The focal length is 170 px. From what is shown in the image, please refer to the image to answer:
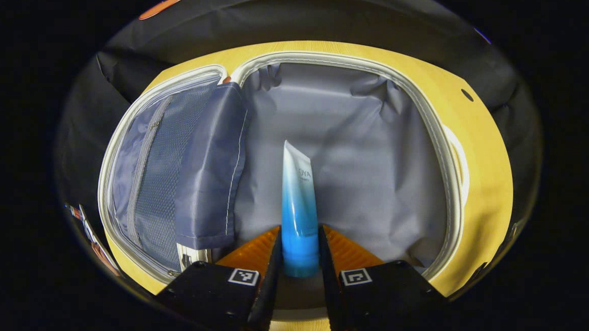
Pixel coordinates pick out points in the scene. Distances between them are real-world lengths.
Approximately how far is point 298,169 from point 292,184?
17 mm

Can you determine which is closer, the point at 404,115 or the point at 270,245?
the point at 270,245

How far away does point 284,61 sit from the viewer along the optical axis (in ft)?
0.502

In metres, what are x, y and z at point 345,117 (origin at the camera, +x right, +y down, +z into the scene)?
(0.061, -0.066, 0.179)

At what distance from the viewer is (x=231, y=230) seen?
11.6 cm

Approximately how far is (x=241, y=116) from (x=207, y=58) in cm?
37.5

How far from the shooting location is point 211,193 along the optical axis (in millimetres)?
100

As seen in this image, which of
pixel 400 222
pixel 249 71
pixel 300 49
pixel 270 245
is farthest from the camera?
pixel 300 49

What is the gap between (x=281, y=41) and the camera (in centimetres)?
28.9

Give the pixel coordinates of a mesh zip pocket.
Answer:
(153,175)

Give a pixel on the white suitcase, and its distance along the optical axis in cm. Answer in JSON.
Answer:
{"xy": [440, 144], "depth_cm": 9.9}

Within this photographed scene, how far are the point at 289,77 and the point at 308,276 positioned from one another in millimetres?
240

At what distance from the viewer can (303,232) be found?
0.378ft

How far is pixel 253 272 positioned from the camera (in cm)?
6.5

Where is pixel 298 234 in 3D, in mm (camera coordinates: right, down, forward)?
(2, 61, 114)

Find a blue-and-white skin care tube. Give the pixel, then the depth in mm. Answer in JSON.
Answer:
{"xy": [296, 200], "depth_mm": 122}

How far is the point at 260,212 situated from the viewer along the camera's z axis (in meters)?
0.144

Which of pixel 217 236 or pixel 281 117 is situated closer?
pixel 217 236

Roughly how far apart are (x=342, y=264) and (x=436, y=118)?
0.161 meters

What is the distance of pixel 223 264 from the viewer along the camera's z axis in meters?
0.074
